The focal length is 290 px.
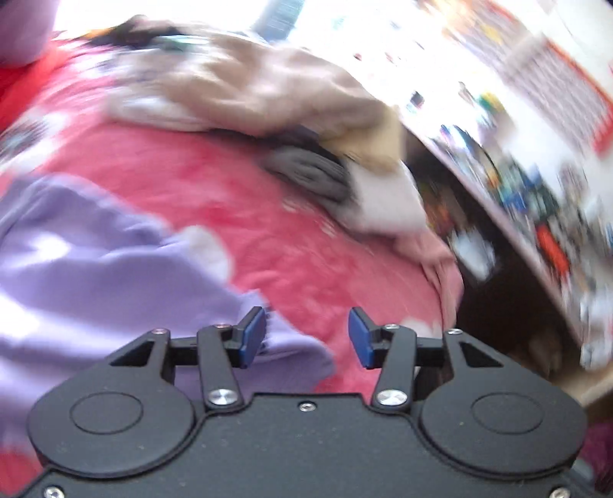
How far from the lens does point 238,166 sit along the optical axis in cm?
47.3

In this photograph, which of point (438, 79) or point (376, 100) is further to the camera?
point (438, 79)

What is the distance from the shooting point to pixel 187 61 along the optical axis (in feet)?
1.431

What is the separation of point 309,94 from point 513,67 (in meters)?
1.593

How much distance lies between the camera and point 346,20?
1475 millimetres

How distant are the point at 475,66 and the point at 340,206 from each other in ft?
5.254

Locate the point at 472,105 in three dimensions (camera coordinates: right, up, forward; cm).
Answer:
(93.5, 81.0, 128.0)

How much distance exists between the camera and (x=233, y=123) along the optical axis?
467 mm

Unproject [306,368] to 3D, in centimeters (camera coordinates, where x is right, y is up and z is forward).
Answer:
(-0.1, -12.2, 27.2)

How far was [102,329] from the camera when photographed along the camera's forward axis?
0.201 meters

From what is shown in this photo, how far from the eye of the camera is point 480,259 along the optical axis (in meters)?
1.245

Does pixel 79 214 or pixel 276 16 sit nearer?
pixel 79 214

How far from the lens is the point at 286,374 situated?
0.848ft

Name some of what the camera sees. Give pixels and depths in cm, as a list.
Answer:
- pink blanket [238,184]: 44.0 cm

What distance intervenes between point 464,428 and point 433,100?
5.782 ft

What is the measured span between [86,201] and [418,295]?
554 mm

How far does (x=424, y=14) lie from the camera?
1.335 metres

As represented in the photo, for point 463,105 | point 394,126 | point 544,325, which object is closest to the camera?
point 394,126
